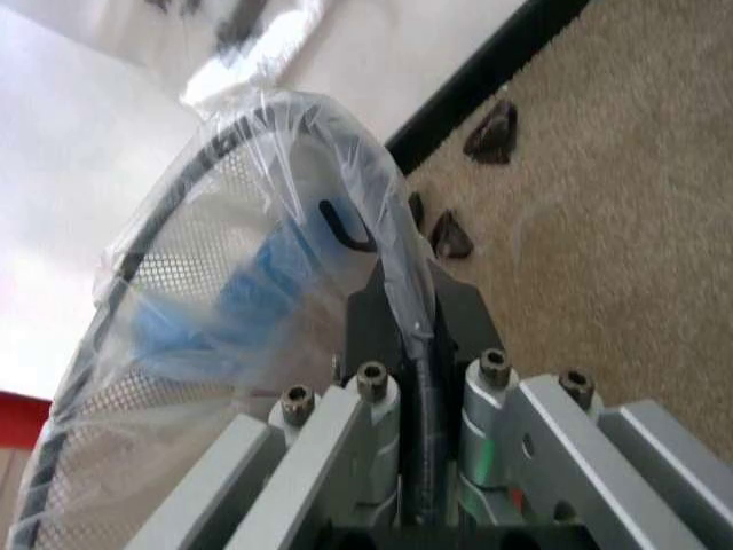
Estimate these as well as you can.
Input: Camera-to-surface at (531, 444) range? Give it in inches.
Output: 3.0 inches
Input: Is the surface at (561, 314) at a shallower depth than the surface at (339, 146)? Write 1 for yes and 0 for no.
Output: 0
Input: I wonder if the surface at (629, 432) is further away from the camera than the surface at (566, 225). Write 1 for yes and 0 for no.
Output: 0
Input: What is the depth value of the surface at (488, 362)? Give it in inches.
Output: 3.4 inches
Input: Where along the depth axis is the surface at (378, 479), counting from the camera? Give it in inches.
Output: 3.5 inches
